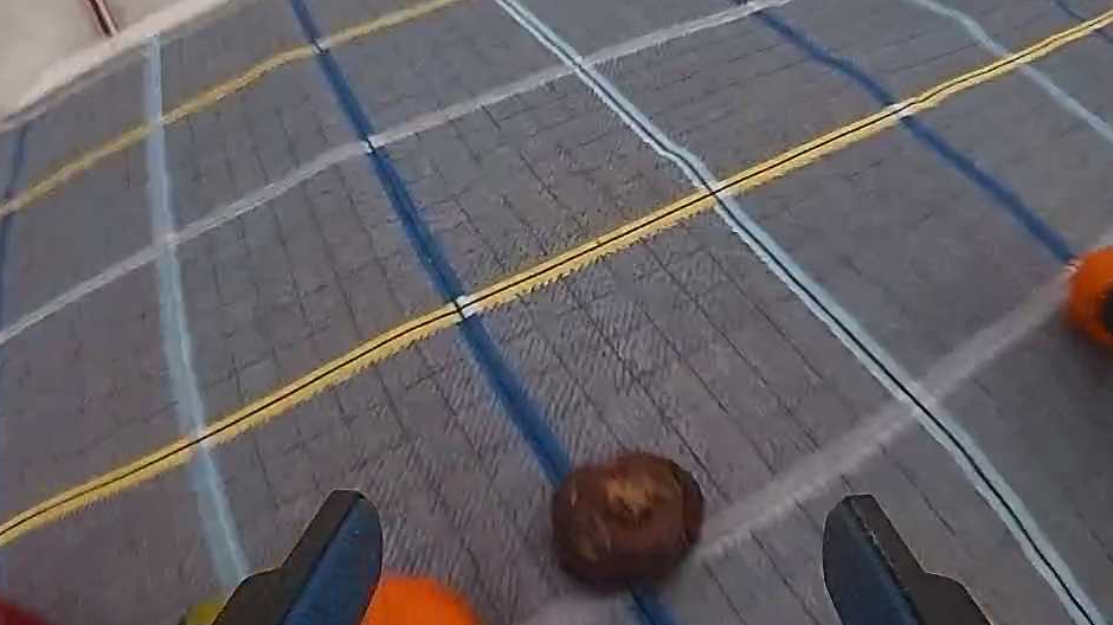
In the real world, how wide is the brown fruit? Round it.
About 4 centimetres.
